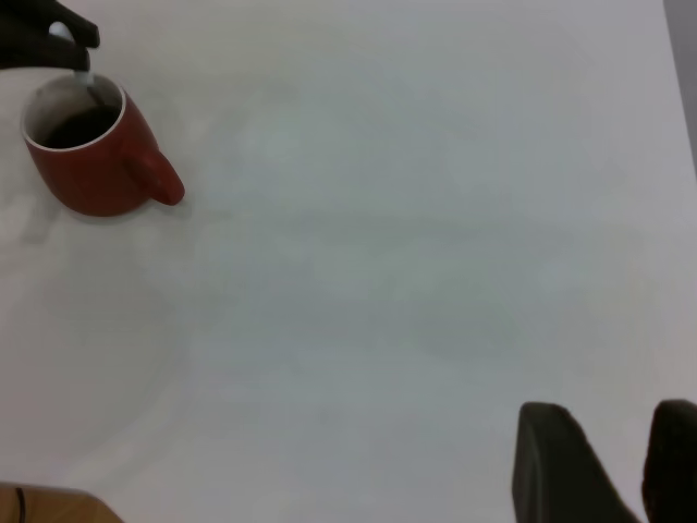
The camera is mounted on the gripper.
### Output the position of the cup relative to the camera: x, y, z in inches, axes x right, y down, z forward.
-7.4, -2.8, 20.8

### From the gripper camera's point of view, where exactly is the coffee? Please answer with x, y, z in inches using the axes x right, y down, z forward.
-8.6, -4.6, 22.1

